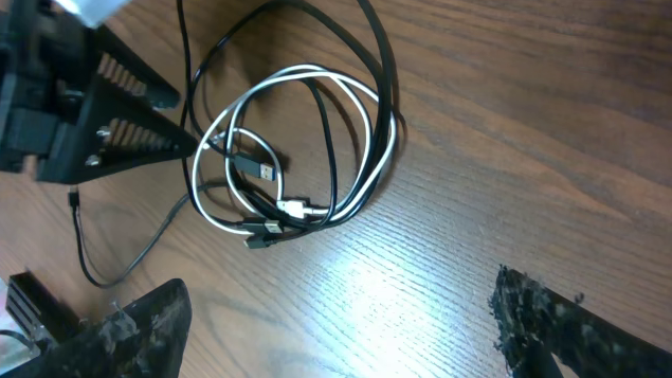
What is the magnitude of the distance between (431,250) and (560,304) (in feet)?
0.521

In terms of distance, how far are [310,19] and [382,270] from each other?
0.197 meters

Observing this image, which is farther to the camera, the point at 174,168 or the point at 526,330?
the point at 174,168

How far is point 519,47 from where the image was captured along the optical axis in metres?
0.200

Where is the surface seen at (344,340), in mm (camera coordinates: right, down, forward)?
(7, 118, 267)

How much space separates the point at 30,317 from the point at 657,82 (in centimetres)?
70.1

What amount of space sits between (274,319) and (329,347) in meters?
0.055

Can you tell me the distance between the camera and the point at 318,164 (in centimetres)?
26.7

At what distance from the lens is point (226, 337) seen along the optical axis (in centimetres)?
32.7

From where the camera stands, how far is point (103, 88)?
17.6cm

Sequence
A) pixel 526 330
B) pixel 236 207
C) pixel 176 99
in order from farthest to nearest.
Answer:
pixel 236 207 → pixel 176 99 → pixel 526 330

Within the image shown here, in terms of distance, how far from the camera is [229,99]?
12.02 inches

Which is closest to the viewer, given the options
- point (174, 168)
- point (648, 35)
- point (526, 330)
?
point (526, 330)

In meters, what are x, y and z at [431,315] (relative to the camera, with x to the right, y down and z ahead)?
(0.065, 0.086, 0.234)

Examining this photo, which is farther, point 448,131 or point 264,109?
point 264,109

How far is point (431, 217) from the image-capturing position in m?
0.230

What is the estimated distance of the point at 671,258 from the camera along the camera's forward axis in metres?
0.175

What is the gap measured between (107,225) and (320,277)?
29.7 cm

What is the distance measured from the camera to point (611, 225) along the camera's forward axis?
18.6cm

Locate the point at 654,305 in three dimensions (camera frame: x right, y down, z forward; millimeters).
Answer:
(166, 61, 180)

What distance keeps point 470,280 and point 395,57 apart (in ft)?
0.510

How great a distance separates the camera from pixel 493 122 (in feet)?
0.686

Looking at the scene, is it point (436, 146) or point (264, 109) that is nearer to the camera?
point (436, 146)
